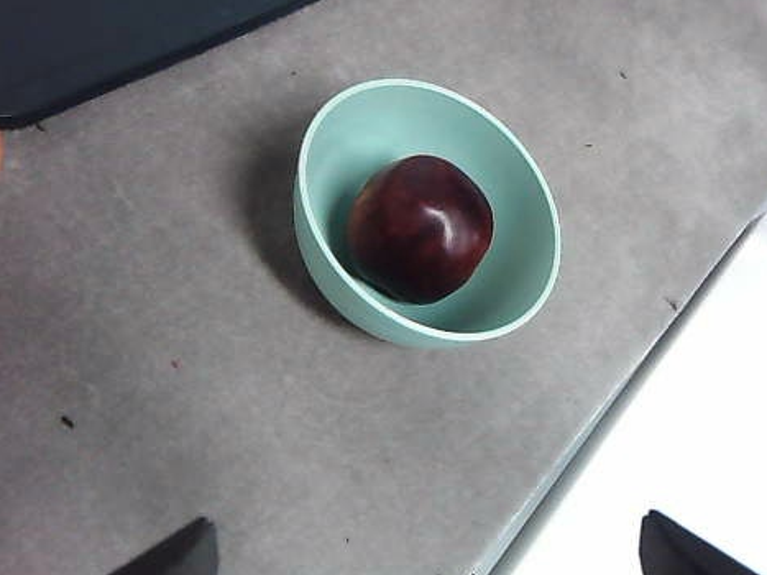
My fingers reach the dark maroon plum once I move 1 cm left, 2 cm up and 19 cm forward.
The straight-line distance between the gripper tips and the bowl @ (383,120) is 26 cm.
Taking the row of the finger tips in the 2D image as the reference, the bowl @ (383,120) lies above it.
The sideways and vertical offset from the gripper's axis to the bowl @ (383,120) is 2 cm left and 5 cm up.
